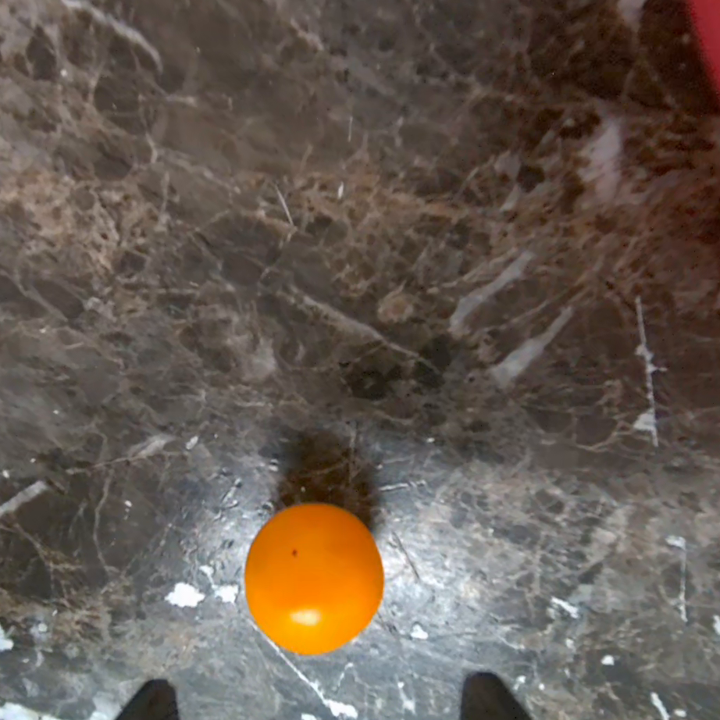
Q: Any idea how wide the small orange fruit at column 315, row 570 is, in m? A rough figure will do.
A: 0.03
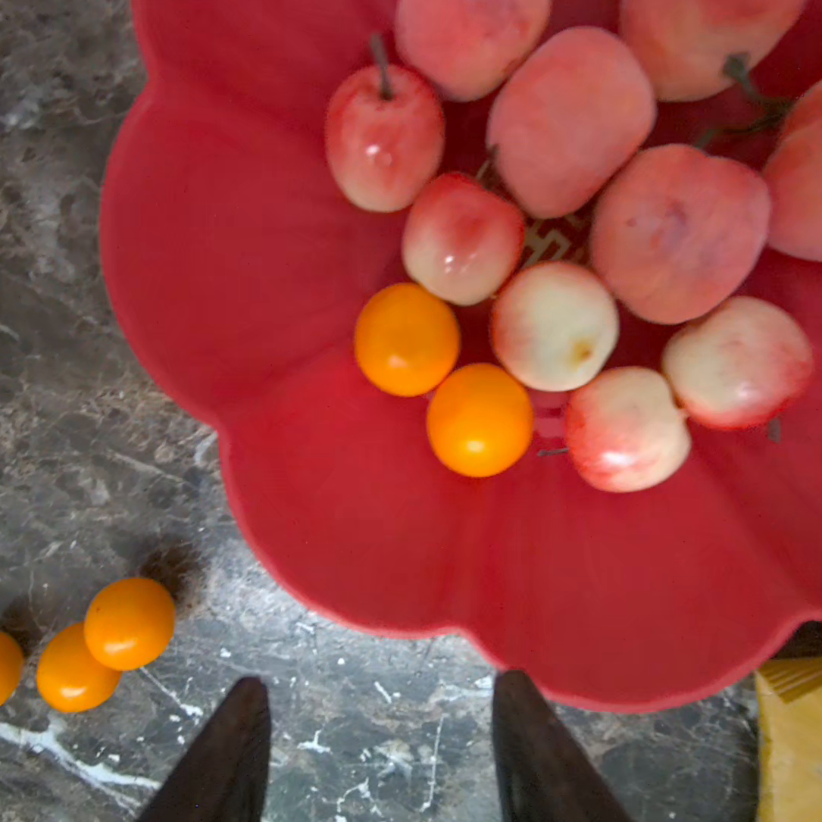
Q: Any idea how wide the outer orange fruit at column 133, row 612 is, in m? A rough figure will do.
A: 0.03
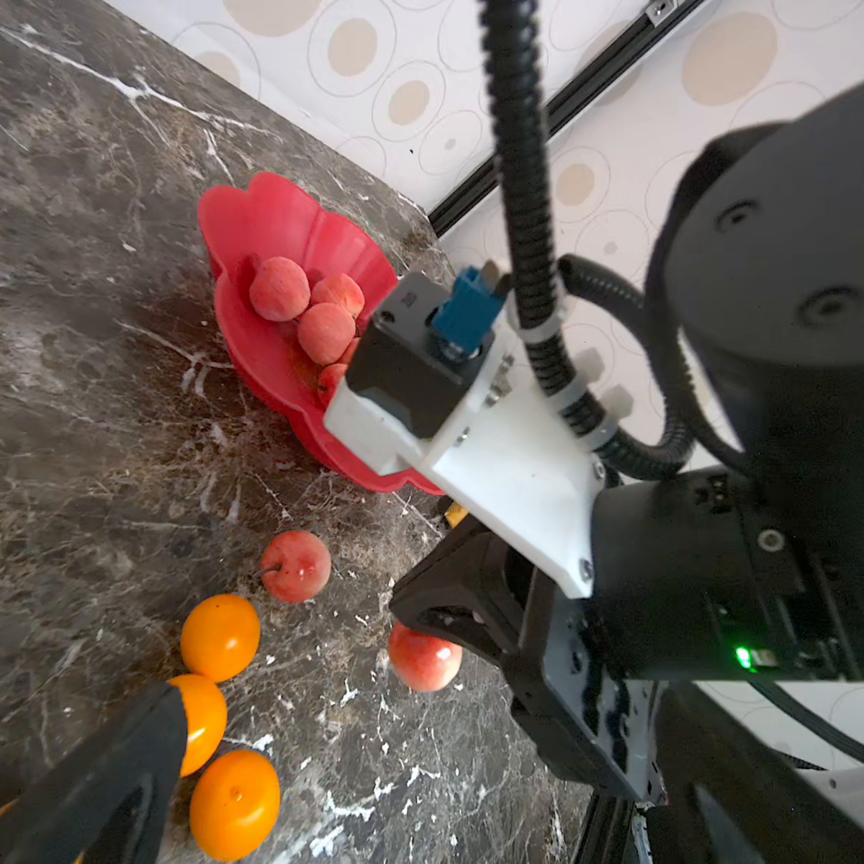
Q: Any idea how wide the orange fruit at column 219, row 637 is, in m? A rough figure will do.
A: 0.03
